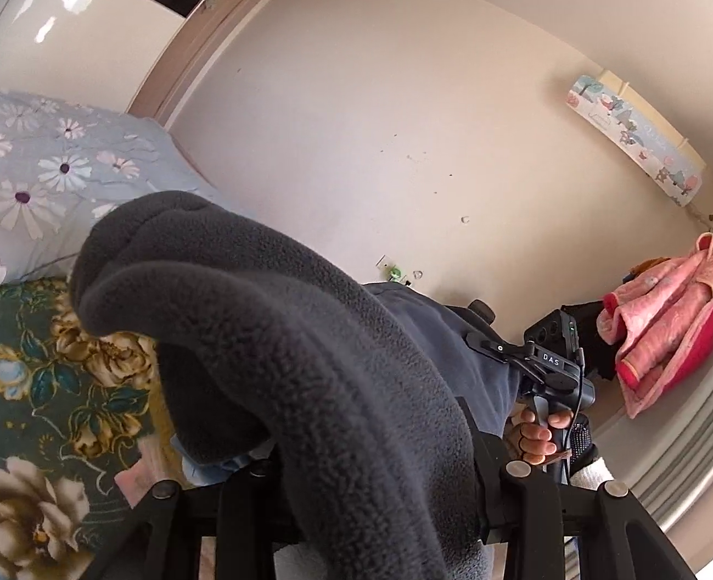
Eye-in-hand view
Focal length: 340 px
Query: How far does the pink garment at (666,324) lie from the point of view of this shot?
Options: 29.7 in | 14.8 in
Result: 29.7 in
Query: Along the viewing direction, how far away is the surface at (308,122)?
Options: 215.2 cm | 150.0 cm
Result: 215.2 cm
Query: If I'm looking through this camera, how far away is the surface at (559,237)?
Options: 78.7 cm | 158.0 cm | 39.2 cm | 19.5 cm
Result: 158.0 cm
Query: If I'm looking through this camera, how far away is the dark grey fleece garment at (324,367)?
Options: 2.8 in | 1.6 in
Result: 2.8 in
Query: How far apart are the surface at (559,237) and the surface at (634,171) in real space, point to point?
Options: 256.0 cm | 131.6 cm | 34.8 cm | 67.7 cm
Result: 67.7 cm
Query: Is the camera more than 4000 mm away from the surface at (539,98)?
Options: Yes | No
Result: No
